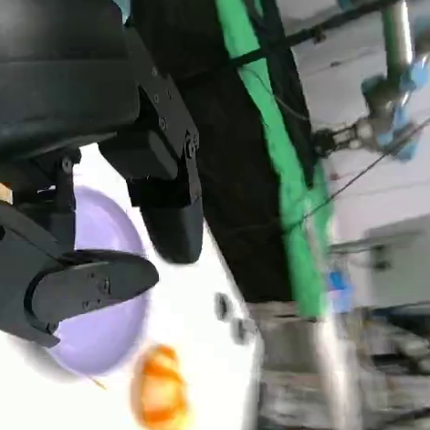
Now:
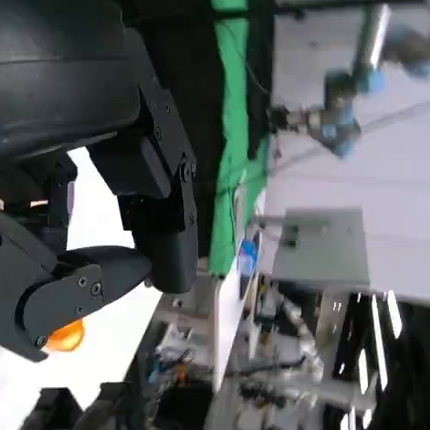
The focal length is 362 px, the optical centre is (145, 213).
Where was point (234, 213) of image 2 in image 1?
[309, 246]
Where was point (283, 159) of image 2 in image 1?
[343, 180]
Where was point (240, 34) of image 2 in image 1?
[263, 71]
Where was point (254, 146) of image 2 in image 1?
[309, 174]
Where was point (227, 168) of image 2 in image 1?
[288, 202]
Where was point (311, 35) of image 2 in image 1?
[333, 55]
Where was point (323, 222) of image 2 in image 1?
[412, 234]
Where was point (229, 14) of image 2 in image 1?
[247, 57]
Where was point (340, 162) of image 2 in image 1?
[407, 166]
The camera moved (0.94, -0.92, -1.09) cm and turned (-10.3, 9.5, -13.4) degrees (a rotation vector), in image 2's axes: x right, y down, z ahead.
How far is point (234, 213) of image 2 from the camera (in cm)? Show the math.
In image 1: (309, 246)
Lens distortion: small
Without the rotation = (309, 246) rotated by (10.3, -9.5, 13.4) degrees = (237, 209)
Parallax in y = 209 − 213 = -4 px, too small to triangulate
Depth by eye ≈ 112.3 cm
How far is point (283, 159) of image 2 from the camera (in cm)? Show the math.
In image 1: (343, 180)
Lens distortion: small
Without the rotation = (343, 180) rotated by (10.3, -9.5, 13.4) degrees = (284, 156)
Parallax in y = 156 − 159 = -3 px, too small to triangulate
Depth by eye ≈ 195.9 cm
